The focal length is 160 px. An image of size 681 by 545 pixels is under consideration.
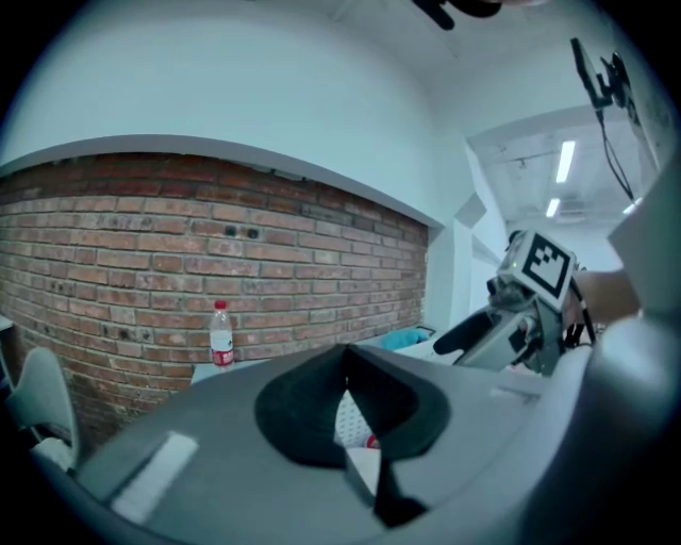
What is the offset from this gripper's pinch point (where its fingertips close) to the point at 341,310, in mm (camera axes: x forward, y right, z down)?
(565, -15, 135)

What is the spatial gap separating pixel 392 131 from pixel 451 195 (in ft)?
1.863

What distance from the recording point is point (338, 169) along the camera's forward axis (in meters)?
0.499

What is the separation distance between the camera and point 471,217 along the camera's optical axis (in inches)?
38.18

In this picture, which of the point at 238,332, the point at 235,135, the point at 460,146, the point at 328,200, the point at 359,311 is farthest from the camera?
the point at 460,146

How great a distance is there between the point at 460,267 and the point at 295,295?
1058mm

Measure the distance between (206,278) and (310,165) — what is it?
19.01 inches

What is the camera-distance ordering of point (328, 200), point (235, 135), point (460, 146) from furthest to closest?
1. point (460, 146)
2. point (328, 200)
3. point (235, 135)

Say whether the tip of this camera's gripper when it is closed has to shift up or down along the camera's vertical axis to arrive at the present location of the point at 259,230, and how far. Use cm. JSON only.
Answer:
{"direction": "up", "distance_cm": 17.5}

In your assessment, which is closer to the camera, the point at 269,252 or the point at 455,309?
the point at 269,252

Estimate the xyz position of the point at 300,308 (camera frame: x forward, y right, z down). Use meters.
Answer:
(0.577, -0.158, 0.156)

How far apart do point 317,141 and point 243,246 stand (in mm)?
428

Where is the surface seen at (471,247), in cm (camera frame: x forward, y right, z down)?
(108.9, 105.0, -15.6)

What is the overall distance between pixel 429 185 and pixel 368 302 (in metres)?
0.778

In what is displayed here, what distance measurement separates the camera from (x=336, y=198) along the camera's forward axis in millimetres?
653

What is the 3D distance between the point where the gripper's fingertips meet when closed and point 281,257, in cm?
49.0

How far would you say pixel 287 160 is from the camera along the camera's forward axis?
42.7 cm

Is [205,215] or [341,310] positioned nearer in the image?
[205,215]

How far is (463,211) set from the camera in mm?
886

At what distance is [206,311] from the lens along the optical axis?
404 millimetres

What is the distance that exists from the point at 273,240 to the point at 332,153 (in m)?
0.362

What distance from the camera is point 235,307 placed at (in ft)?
1.491

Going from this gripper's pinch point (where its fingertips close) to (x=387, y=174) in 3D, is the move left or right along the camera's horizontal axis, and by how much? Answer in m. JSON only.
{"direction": "right", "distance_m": 0.190}

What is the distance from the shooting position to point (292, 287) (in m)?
0.560

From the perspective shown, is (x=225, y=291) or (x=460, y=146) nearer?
(x=225, y=291)

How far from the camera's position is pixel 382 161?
0.615 meters

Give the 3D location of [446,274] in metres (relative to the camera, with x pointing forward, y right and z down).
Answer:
(0.944, 0.681, 0.049)
